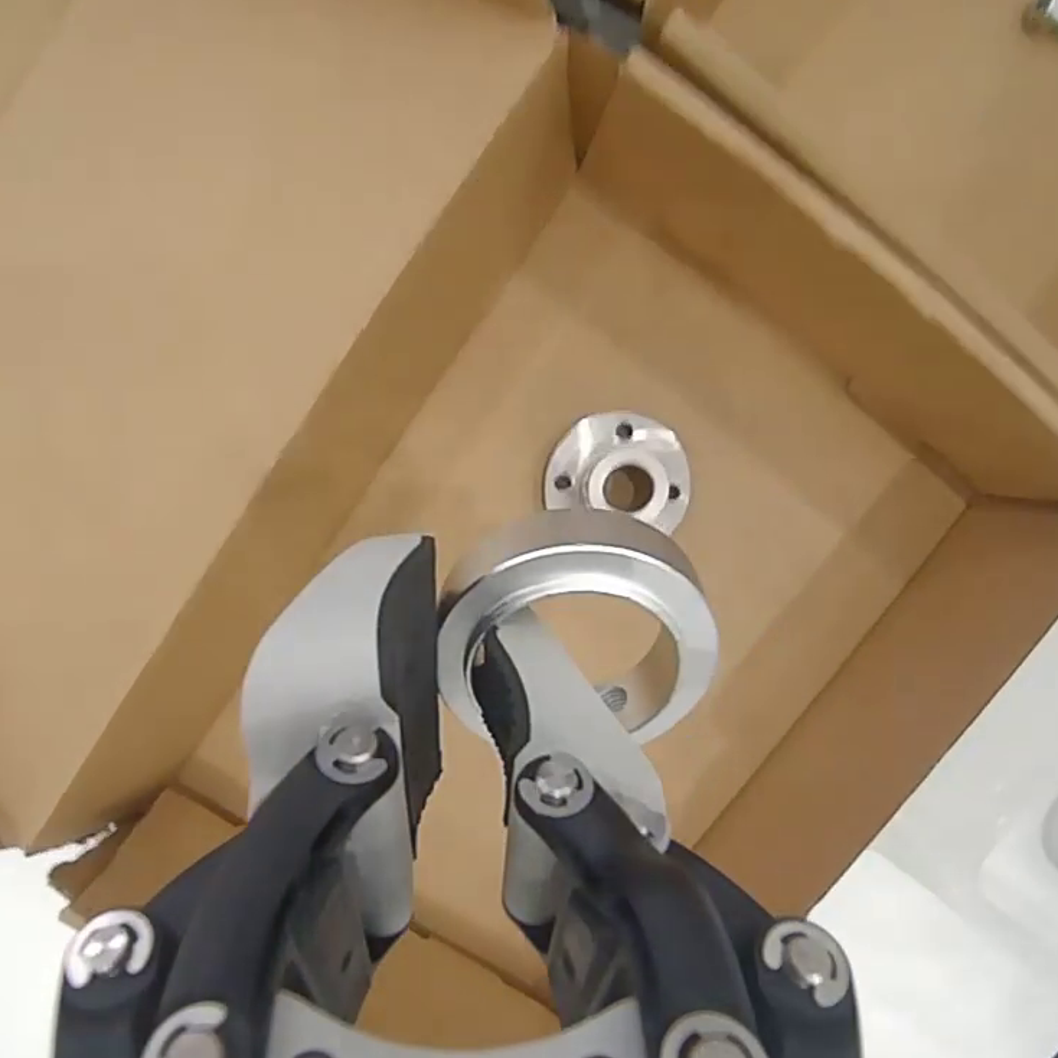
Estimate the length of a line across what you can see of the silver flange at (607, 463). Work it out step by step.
Physical size ~ 5.4 cm
Edges: (553, 453), (691, 480)
Size in the image = sqrt((691 - 553)**2 + (480 - 453)**2) = 141 px
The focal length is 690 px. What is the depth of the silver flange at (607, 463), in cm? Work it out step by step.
Depth = focal length * physical size / size in the image = 690 * 5.4 / 141 = 26.4 cm
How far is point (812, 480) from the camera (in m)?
0.269
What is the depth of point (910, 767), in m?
0.229
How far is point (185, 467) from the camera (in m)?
0.216
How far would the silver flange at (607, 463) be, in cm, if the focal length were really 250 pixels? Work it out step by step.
Depth = focal length * physical size / size in the image = 250 * 5.4 / 141 = 9.6 cm
